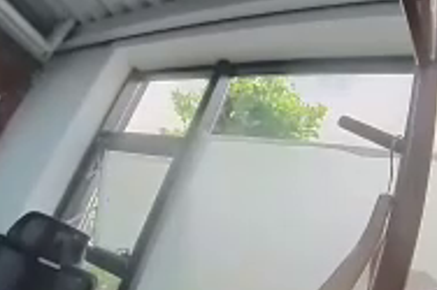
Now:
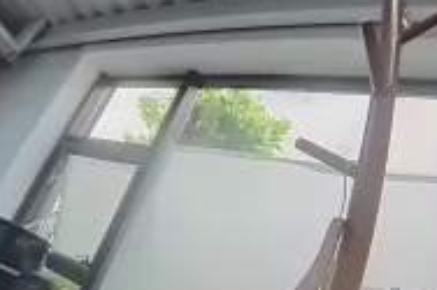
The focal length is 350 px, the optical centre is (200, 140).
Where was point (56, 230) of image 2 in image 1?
[97, 225]
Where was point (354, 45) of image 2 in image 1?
[389, 22]
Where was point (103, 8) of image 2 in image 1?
[130, 3]
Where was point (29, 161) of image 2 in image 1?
[66, 158]
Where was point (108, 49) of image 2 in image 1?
[138, 44]
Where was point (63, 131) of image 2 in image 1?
[99, 126]
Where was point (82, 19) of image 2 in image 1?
[111, 16]
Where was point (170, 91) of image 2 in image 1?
[202, 82]
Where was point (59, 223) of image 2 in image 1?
[99, 218]
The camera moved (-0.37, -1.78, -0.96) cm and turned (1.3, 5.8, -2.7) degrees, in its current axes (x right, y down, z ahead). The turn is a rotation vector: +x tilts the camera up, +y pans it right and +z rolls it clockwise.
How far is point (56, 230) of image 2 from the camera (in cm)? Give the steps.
In image 1: (97, 225)
Lens distortion: too large to triangulate
Depth ≈ 238.3 cm
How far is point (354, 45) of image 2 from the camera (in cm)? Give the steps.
In image 1: (389, 22)
Lens distortion: too large to triangulate
Depth ≈ 176.9 cm
